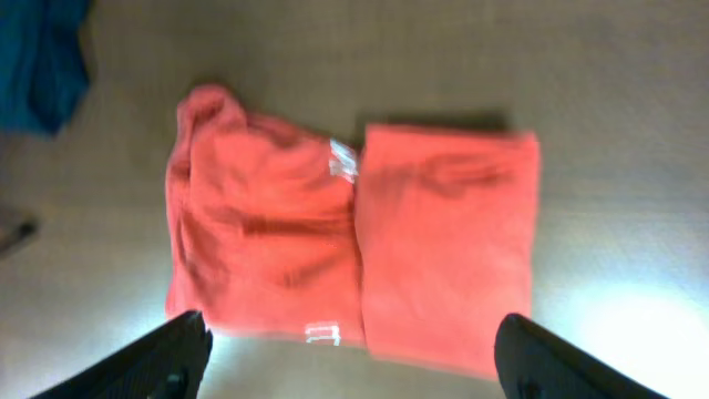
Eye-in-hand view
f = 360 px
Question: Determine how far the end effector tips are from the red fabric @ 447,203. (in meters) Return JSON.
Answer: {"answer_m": 0.233}

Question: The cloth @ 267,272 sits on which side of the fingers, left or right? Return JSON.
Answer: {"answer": "left"}

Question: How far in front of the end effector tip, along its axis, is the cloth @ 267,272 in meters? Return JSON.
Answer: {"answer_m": 0.250}

